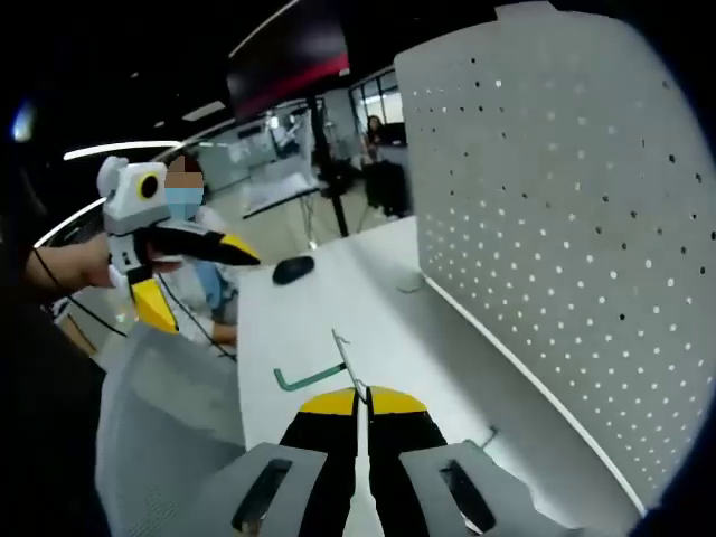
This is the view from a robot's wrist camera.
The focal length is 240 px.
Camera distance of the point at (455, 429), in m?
0.207 metres
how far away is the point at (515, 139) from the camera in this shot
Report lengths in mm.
147 millimetres
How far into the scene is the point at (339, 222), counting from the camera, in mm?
970 millimetres
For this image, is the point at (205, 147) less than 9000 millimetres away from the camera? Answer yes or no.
Yes
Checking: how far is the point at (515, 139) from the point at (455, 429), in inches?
11.6 inches
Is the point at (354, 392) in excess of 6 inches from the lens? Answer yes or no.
No
